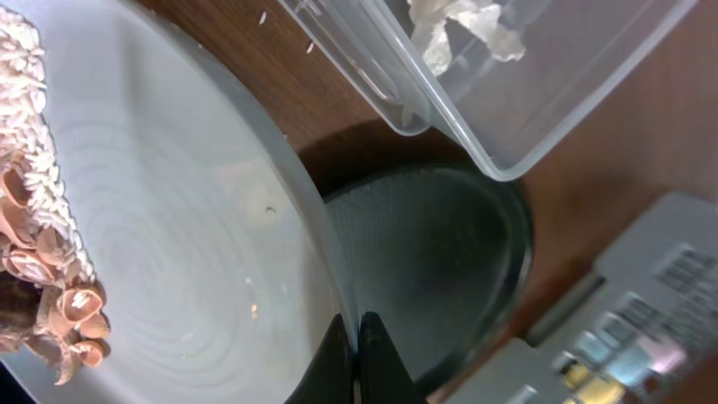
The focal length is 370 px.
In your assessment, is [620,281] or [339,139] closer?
[339,139]

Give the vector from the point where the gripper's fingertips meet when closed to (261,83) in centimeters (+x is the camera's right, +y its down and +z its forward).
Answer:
(-5.6, -10.3, 11.6)

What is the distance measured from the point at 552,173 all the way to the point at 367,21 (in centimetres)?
26.8

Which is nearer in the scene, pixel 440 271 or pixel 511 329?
pixel 440 271

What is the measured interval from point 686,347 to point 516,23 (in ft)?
1.502

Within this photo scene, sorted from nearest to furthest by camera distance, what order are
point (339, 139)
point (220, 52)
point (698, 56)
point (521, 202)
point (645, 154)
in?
1. point (220, 52)
2. point (339, 139)
3. point (521, 202)
4. point (698, 56)
5. point (645, 154)

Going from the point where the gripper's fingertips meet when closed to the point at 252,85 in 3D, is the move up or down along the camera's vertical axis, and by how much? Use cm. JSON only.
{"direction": "up", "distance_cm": 10.1}

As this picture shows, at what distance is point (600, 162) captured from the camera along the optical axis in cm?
40.9

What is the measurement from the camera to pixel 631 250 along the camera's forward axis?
1.691 ft

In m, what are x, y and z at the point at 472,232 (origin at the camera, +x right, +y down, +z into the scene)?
(0.112, 0.029, 0.362)

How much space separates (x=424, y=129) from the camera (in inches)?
10.68

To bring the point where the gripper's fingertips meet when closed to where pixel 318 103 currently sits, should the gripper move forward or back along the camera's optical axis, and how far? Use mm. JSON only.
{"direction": "forward", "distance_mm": 136}

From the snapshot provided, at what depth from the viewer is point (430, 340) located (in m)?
0.427

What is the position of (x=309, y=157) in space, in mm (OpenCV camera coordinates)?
(-35, -31, 246)

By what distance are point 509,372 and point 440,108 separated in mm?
506

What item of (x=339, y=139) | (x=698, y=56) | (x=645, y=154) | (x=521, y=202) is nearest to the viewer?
(x=339, y=139)

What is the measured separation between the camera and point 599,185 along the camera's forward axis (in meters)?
0.432

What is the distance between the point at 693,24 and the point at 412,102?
1.088 feet

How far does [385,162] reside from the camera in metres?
0.276

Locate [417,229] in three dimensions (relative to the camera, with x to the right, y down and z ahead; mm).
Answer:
(51, 23, 326)

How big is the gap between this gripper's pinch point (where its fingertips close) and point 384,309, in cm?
27.6

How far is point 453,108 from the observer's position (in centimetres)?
15.4

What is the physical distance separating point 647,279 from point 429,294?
0.336 meters

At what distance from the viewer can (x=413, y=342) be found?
0.414 m

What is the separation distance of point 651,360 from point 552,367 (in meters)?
0.114

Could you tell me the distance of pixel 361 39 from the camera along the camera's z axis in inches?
8.57

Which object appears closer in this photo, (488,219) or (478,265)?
(488,219)
